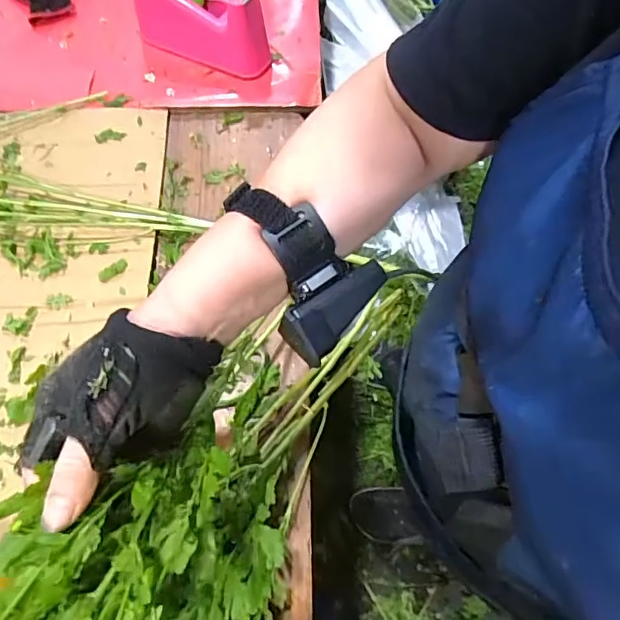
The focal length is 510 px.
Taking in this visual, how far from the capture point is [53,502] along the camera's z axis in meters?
0.25

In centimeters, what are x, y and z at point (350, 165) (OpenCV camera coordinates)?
(2.4, -8.7, 30.0)

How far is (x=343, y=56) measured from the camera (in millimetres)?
1023

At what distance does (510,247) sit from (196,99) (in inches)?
23.49

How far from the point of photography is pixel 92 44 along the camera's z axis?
748 millimetres

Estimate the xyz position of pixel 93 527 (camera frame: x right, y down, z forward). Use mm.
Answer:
(-108, 108, 258)

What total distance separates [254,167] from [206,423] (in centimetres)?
41.1

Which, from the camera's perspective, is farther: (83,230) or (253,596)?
(83,230)

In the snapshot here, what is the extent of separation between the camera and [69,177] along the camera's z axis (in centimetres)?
64.8

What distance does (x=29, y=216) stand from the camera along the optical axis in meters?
0.61

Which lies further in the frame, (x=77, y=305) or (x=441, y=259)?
(x=441, y=259)

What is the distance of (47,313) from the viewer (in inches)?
22.85

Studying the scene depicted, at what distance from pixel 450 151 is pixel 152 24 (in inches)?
22.93

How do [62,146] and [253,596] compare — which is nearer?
[253,596]

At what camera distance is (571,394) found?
188 millimetres

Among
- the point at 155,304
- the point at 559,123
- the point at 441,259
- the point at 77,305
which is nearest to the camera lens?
the point at 559,123

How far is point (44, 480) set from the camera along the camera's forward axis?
0.26 metres

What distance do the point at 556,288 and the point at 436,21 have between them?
0.17 m

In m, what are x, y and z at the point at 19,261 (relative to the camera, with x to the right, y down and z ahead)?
(-0.352, -0.060, 0.601)

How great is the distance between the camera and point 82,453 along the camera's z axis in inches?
9.79

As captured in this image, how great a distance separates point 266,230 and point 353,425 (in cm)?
107.3

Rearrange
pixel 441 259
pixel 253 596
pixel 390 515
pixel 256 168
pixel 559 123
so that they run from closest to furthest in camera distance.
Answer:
1. pixel 559 123
2. pixel 253 596
3. pixel 256 168
4. pixel 390 515
5. pixel 441 259

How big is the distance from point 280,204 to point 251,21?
477 millimetres
